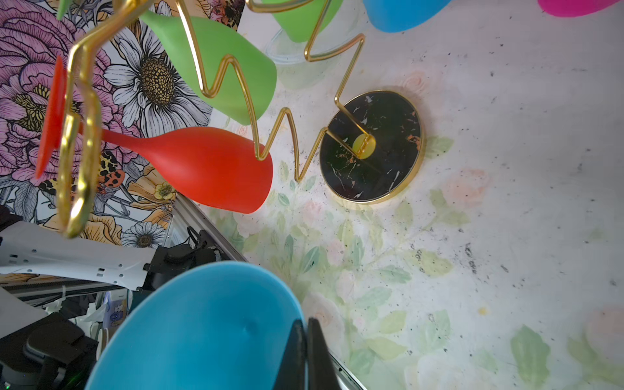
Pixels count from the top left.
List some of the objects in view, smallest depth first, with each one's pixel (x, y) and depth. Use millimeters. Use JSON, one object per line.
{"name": "green plastic wine glass", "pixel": [216, 40], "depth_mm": 216}
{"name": "green plastic wine glass", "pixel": [299, 23], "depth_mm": 221}

